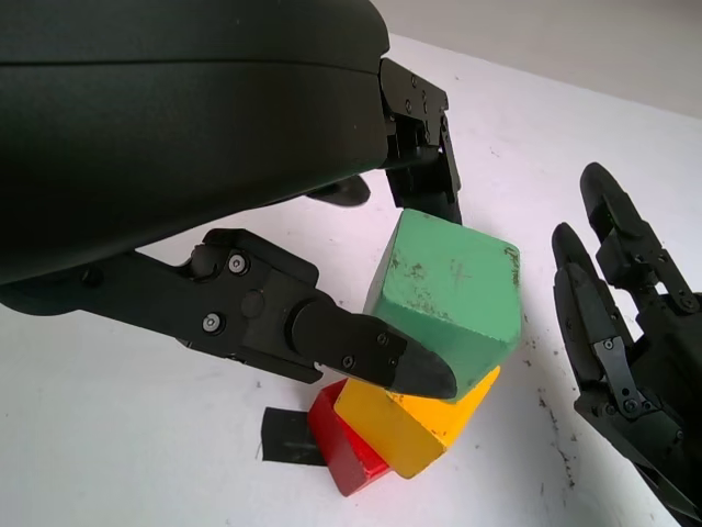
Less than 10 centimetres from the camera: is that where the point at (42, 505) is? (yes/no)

No

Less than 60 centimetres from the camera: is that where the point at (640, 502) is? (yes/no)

Yes

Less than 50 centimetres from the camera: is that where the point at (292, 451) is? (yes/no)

Yes

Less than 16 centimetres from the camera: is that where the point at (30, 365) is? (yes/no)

No

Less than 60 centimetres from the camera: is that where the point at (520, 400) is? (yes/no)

Yes

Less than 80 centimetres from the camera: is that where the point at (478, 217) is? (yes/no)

Yes

